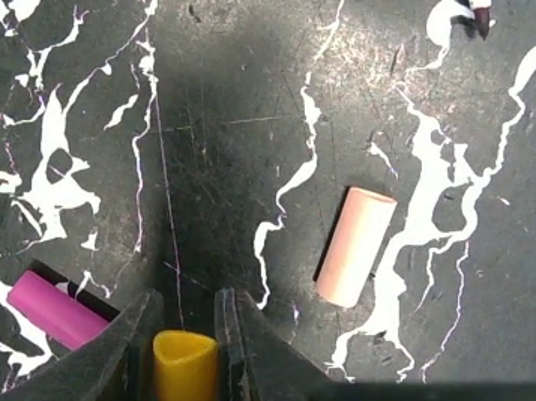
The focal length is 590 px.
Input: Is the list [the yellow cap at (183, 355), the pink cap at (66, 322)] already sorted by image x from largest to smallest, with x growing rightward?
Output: Yes
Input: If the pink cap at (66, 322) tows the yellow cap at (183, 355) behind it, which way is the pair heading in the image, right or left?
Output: Left
